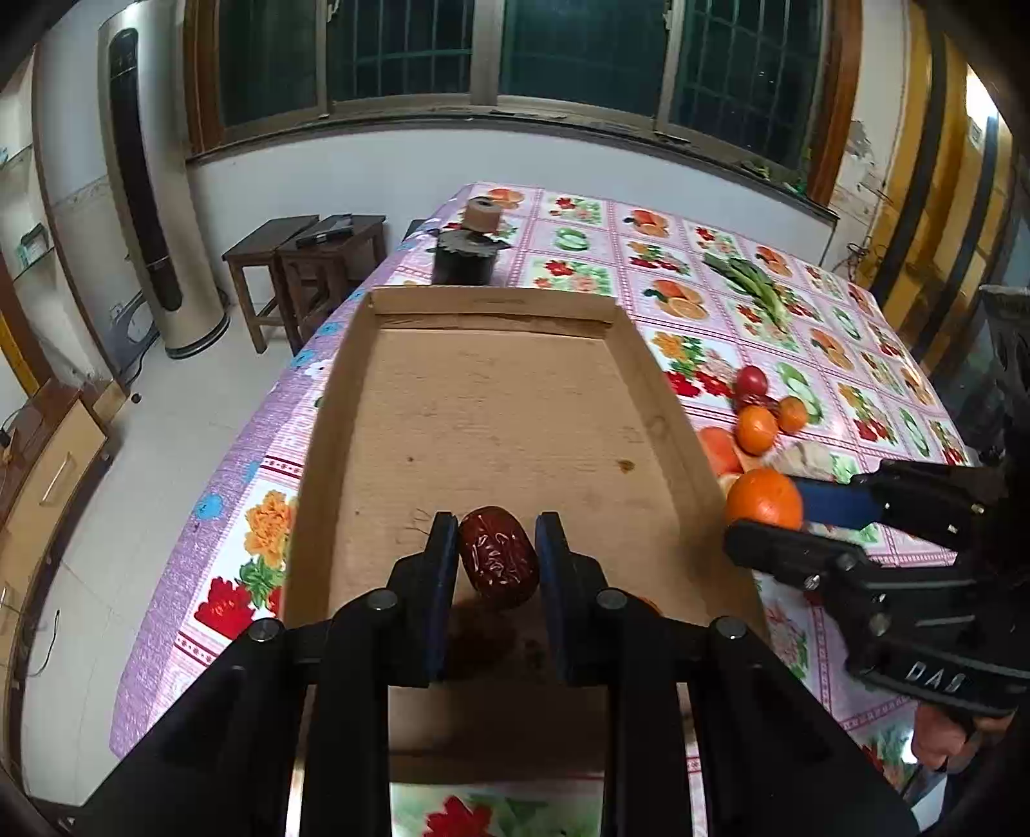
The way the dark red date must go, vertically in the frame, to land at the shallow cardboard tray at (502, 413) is up.
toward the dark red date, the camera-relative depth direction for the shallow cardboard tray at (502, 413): closer
